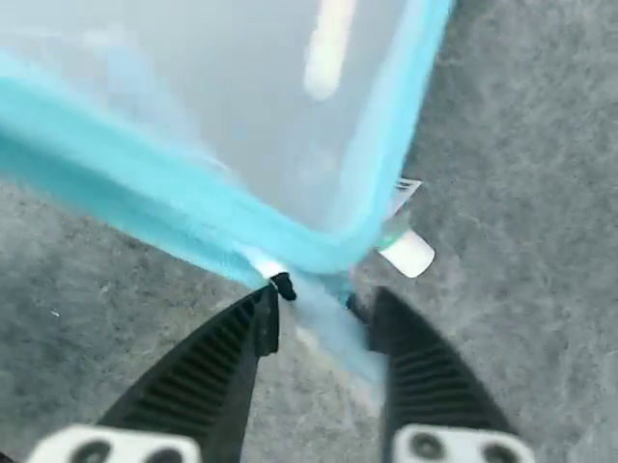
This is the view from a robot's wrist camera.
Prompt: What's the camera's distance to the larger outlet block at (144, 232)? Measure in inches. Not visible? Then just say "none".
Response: none

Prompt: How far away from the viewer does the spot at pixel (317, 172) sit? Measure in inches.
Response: 8.8 inches

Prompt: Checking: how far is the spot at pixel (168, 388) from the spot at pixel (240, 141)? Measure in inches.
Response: 6.0 inches

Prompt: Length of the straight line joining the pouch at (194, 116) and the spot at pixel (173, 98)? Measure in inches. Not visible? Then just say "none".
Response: 0.5 inches

